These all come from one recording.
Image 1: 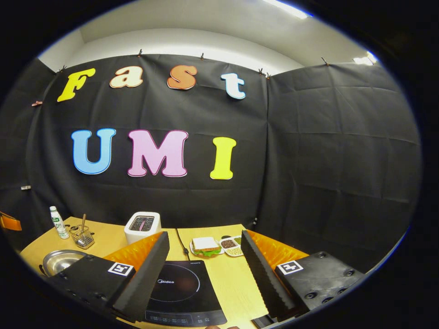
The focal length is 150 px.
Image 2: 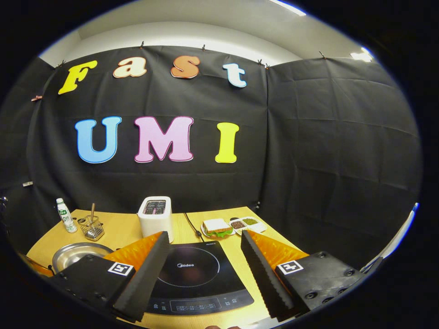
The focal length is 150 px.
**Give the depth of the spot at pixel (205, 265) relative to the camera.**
Around 360 mm.

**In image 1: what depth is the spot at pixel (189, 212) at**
Around 937 mm.

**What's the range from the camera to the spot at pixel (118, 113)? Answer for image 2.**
About 713 mm from the camera.

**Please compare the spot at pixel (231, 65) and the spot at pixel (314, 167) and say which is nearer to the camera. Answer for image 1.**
The spot at pixel (314, 167) is in front.

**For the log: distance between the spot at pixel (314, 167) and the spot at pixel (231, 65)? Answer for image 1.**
Around 1054 mm.

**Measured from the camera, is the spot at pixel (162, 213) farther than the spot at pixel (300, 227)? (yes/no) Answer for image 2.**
no

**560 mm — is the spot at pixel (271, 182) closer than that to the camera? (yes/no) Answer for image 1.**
no

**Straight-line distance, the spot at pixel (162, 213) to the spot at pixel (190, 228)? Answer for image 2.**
Straight line: 218 mm.

